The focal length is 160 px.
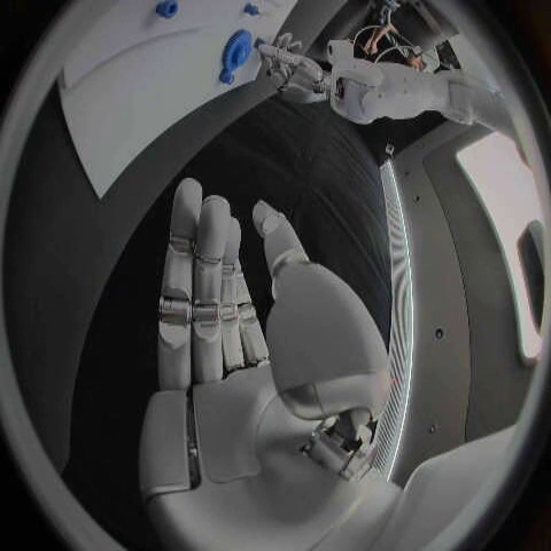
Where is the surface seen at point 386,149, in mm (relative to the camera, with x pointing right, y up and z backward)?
(1996, 1739, -1895)

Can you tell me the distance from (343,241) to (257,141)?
0.733m

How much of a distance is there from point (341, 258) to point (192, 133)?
35.75 inches

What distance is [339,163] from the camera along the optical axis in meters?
1.173

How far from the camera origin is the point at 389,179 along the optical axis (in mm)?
1788

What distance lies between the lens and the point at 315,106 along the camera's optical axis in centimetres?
127.9

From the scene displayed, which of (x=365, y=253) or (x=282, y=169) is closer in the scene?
(x=282, y=169)

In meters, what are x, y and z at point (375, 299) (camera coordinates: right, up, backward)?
(0.809, -0.149, -1.026)

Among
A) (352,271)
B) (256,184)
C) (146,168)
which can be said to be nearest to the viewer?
(146,168)

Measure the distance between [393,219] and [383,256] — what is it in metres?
0.623

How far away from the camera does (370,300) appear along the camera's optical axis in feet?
3.223

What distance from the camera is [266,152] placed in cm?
77.5

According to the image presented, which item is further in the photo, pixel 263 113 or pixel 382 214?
pixel 382 214

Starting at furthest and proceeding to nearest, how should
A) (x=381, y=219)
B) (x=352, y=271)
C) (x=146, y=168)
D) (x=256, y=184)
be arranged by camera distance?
(x=381, y=219), (x=352, y=271), (x=256, y=184), (x=146, y=168)

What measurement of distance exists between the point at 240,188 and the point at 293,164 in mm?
418

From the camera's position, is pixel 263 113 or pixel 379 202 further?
pixel 379 202

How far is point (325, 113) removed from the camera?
1363 mm

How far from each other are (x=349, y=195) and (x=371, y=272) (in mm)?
536

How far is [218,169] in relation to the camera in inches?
23.93

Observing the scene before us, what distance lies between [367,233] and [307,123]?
935mm

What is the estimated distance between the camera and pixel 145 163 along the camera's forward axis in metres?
0.154

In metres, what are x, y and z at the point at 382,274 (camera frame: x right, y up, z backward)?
(0.986, 0.000, -1.154)

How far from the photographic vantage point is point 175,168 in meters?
0.243
